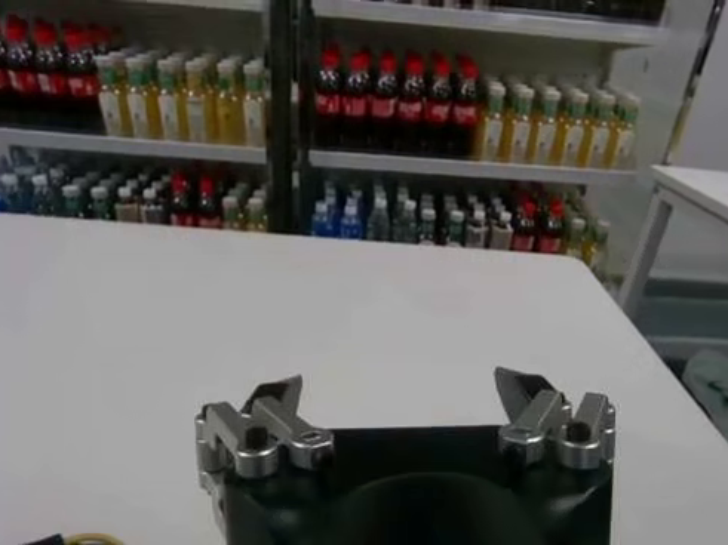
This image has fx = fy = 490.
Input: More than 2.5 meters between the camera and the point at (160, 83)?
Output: No.
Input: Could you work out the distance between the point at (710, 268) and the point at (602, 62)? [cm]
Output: About 120.4 centimeters apart.
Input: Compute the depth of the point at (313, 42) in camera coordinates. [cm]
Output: Around 120.2 centimeters.
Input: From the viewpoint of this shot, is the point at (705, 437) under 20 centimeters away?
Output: No.
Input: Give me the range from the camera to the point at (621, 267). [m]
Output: It's 1.394 meters away.
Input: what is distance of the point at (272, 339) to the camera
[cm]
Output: I'd say 43.7 centimeters.
